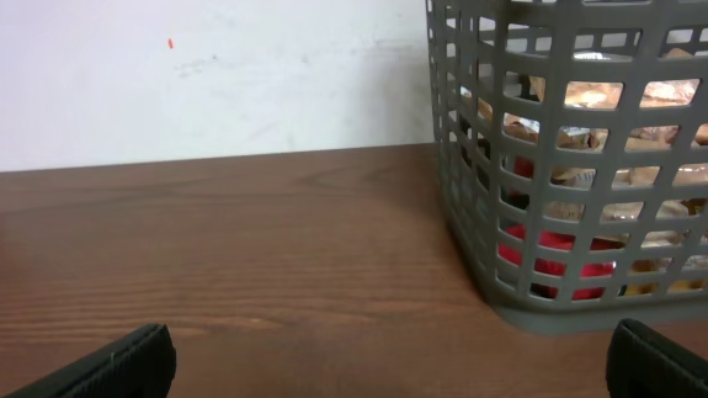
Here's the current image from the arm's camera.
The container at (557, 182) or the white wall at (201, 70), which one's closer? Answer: The container
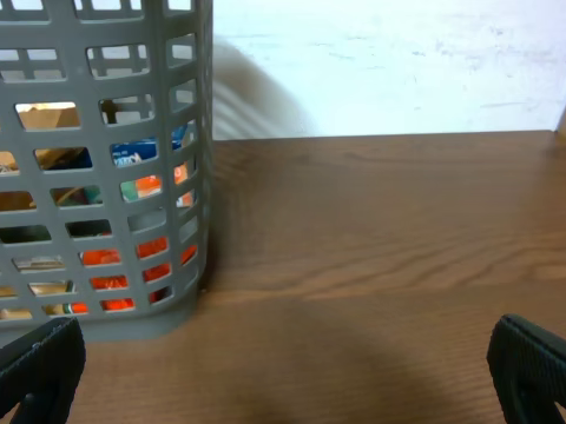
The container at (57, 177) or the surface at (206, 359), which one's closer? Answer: The container at (57, 177)
